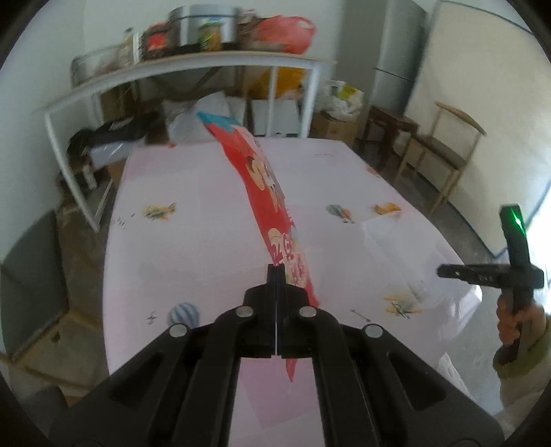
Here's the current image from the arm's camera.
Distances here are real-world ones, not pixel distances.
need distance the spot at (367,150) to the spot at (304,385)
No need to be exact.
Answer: 190cm
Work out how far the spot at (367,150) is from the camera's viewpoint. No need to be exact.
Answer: 171cm
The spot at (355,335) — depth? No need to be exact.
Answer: 7cm
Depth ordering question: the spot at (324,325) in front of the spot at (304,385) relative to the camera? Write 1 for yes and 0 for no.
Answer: 1
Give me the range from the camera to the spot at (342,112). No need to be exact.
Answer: 140cm
